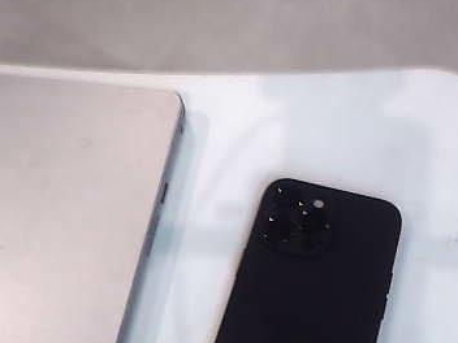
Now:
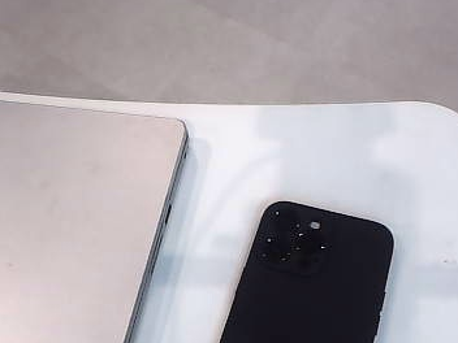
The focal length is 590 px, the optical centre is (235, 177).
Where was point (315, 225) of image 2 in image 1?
[319, 203]
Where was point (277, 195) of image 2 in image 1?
[280, 169]
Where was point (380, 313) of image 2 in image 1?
[387, 296]
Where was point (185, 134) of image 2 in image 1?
[181, 107]
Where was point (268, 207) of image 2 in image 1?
[270, 184]
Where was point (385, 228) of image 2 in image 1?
[393, 206]
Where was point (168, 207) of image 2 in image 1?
[164, 185]
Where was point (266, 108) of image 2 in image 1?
[267, 78]
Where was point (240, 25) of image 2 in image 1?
out of view
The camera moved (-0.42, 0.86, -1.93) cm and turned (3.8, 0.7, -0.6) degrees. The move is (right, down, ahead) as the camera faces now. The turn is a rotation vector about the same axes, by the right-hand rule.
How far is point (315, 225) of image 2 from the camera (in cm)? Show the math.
Match in image 1: (319, 203)
Lens distortion: small
Corrected for the turn = (319, 203) rotated by (-3.8, -0.7, 0.6) degrees = (312, 243)
Disparity in y = 243 - 225 = 18 px
Pixels from centre = 243 - 177 = 66 px
Depth = (focal length * move down - pixels from centre * move ahead) / disparity = (590 * 0.86 - 66 * (-1.93)) / 18 = (507.4 - (-127.38)) / 18 = 634.78 / 18 = 35.3 cm
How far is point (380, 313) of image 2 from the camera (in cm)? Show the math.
Match in image 1: (387, 296)
Lens distortion: small
Corrected for the turn = (387, 296) rotated by (-3.8, -0.7, 0.6) degrees = (380, 338)
Disparity in y = 338 - 313 = 25 px
Pixels from centre = 338 - 177 = 161 px
Depth = (focal length * move down - pixels from centre * move ahead) / disparity = (590 * 0.86 - 161 * (-1.93)) / 25 = (507.4 - (-310.73)) / 25 = 818.13 / 25 = 32.7 cm
